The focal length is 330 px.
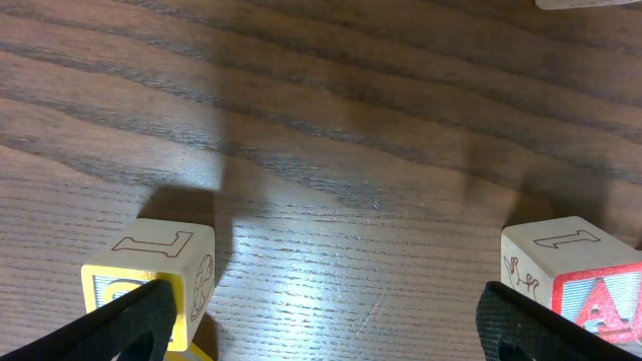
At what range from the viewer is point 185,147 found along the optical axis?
111 millimetres

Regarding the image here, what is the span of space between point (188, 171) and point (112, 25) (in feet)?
0.162

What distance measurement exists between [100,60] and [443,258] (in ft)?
0.447

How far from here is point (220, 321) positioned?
0.136 metres

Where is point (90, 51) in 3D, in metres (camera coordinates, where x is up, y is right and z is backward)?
(0.040, -0.071, -0.101)

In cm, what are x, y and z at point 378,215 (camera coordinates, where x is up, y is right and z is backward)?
(-1.3, 2.1, -12.0)

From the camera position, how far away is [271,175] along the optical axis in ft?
0.377

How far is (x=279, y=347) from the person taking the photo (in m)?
0.141

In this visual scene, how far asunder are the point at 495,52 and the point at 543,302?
0.263 ft

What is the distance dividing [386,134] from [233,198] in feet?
0.190

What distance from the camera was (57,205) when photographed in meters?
0.118

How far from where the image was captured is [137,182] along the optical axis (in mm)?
115

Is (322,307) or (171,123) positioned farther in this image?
(322,307)

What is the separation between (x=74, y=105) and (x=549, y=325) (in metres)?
0.143

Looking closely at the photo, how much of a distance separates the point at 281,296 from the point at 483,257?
0.265 feet

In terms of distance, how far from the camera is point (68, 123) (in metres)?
0.108

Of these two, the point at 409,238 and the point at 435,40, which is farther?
the point at 409,238

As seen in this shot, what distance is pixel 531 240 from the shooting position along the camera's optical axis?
111mm

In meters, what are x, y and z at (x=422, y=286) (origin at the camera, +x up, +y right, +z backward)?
(-0.042, 0.041, -0.131)

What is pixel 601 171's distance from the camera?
0.379 ft
